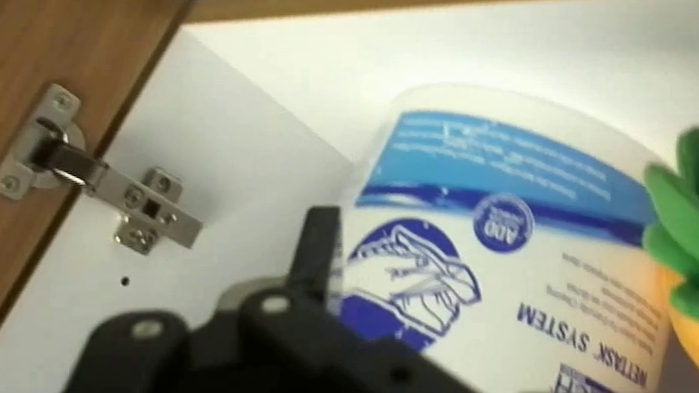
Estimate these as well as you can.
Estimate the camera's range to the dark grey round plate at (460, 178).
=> No dark grey round plate in view, so I can't say.
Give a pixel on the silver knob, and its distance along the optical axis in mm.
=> The camera can't see the silver knob from here.
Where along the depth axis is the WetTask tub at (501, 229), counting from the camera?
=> Around 284 mm
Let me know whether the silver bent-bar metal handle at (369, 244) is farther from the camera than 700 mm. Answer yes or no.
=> I don't see any silver bent-bar metal handle in this image.
